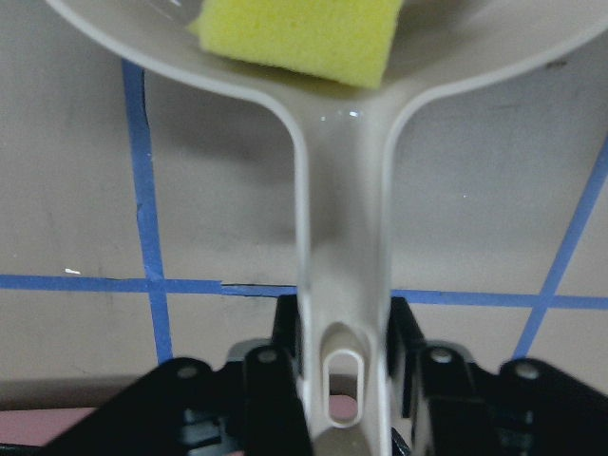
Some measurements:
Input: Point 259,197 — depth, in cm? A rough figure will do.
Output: approx. 23 cm
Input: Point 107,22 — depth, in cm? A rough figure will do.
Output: approx. 14 cm
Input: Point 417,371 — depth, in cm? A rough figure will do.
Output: approx. 10 cm
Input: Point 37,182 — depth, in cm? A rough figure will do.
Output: approx. 22 cm
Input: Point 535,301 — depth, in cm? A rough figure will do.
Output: approx. 27 cm
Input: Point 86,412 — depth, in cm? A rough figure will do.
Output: approx. 28 cm
